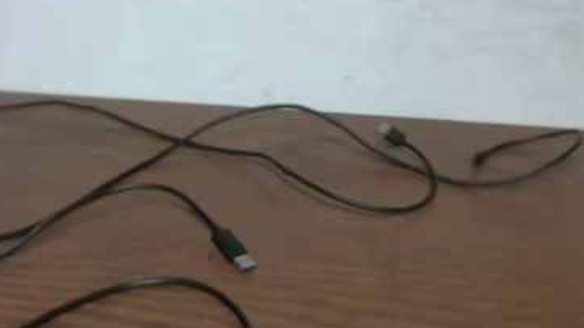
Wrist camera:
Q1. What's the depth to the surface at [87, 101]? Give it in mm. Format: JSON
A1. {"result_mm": 626}

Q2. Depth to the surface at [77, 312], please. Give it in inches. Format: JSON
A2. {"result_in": 13.1}

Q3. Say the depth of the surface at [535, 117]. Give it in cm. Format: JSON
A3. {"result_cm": 60.3}

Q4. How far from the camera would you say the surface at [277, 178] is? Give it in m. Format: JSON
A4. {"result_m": 0.484}

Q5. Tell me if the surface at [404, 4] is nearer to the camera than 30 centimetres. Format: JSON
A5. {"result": false}

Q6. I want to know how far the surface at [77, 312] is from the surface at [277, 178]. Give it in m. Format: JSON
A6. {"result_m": 0.208}

